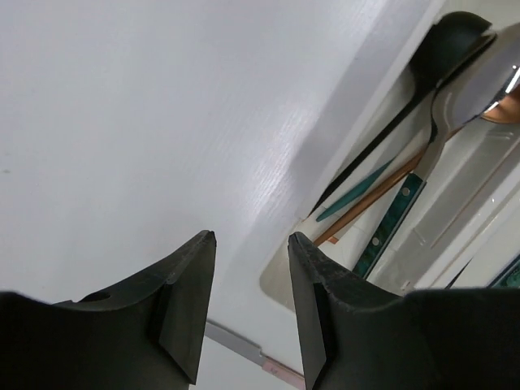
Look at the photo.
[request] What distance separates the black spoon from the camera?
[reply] 7.1 in, roughly.
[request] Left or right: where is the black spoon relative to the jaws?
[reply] Right, as far as I can tell.
